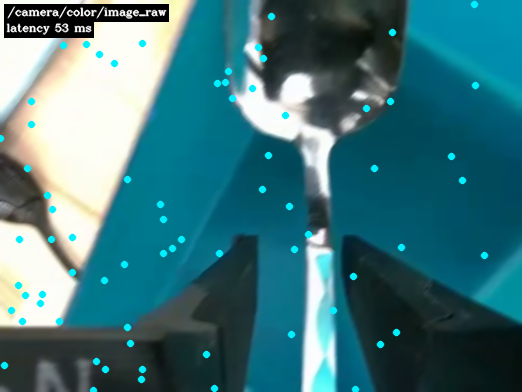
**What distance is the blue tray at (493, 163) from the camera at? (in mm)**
118

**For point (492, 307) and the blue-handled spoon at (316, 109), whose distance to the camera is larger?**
point (492, 307)

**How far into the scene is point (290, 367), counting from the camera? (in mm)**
158

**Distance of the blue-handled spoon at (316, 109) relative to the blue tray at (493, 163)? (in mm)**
74

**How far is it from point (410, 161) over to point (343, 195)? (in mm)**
27

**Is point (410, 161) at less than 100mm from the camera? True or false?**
False

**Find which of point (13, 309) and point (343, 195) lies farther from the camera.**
point (13, 309)

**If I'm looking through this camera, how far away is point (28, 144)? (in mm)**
168

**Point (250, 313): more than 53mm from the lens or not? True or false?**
True

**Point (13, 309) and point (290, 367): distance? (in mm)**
154

